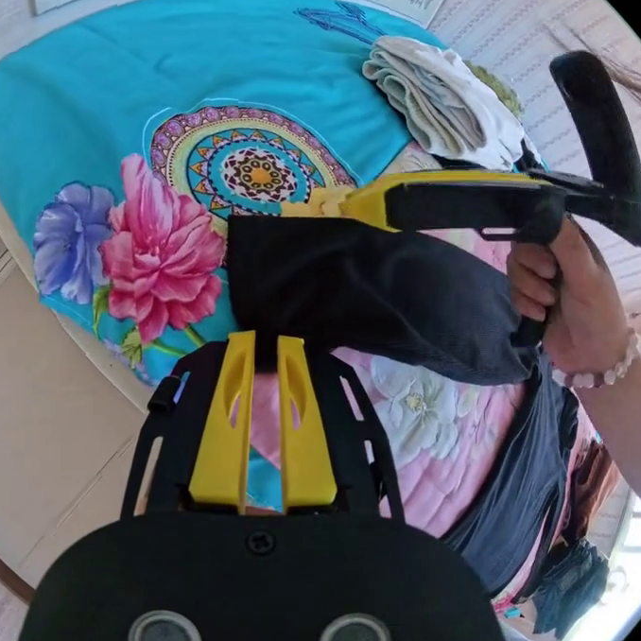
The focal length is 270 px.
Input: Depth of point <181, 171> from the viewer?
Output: 188 mm.
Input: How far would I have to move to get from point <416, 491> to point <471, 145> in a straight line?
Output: 483 mm.
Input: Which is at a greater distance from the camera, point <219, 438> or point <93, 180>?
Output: Point <93, 180>.
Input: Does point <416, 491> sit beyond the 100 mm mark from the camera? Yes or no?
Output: Yes.
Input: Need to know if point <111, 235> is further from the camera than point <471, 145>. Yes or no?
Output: No.
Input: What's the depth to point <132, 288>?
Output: 164 mm.
